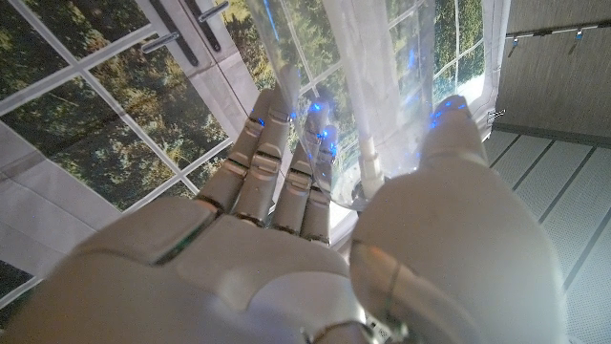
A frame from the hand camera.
What's the z-distance of point 158,146 from the camera, in centimeters?
39.6 centimeters.
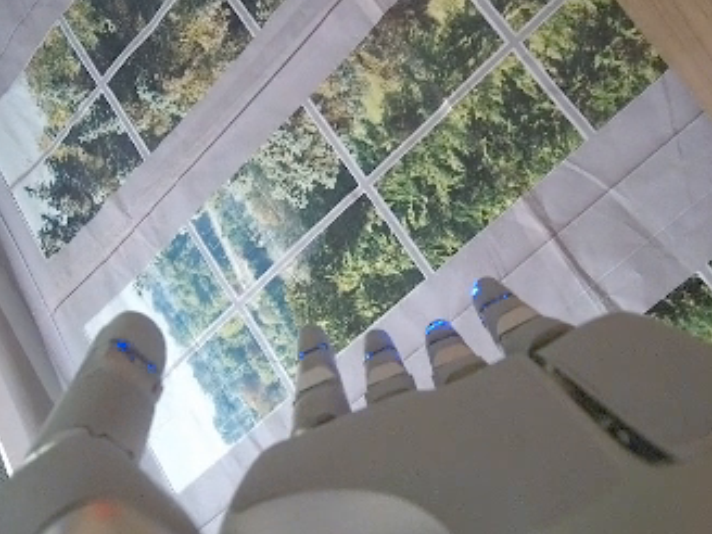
What's the z-distance of point 474,79 from the camera, in centimeters?
50.4 centimeters.
